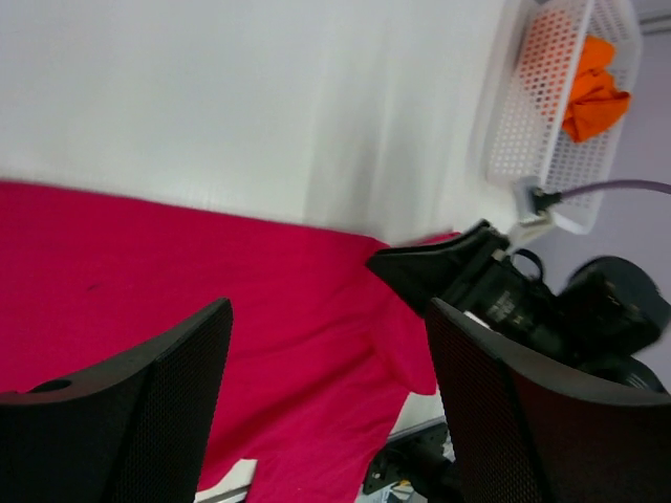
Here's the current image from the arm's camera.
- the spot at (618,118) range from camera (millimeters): 692
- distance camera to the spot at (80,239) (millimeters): 306
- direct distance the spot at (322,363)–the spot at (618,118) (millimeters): 643
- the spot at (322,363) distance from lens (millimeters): 500
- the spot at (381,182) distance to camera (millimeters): 502
